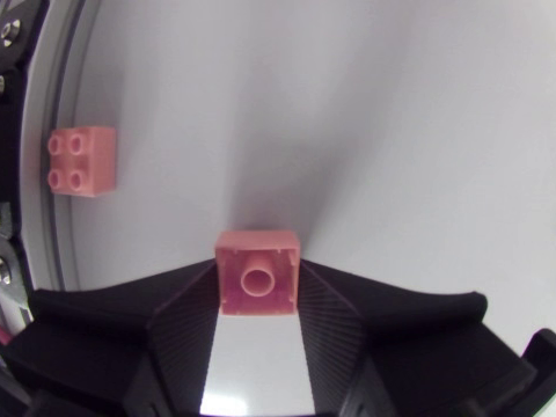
From the lens, the red duplo brick located at (258, 265) is about 10 centimetres away.
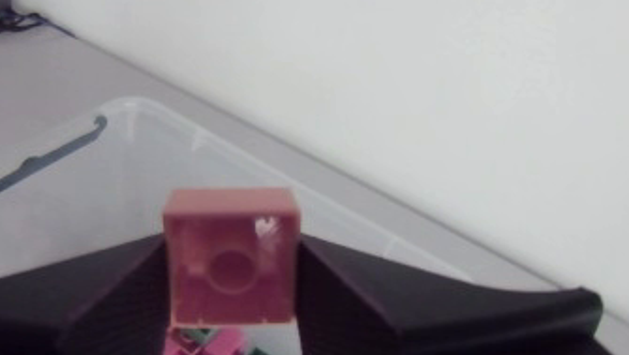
From the lens, the container located at (30, 171) is about 23 centimetres away.
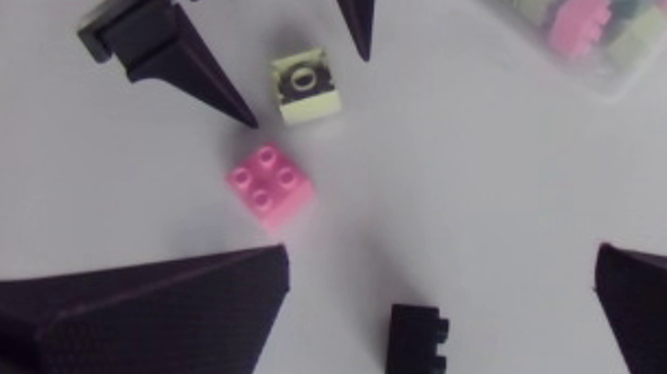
From the lens, the point at (385, 92) is about 27 centimetres away.
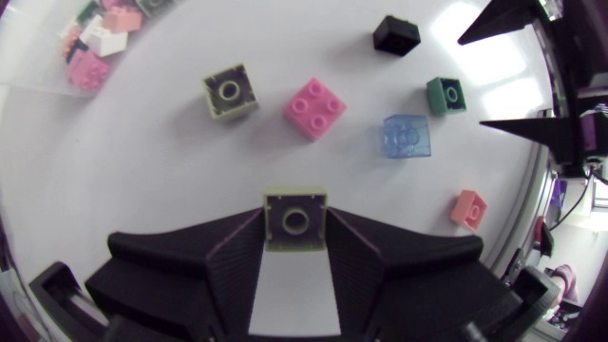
From the lens, the yellow-green brick located at (295, 218) is about 11 centimetres away.
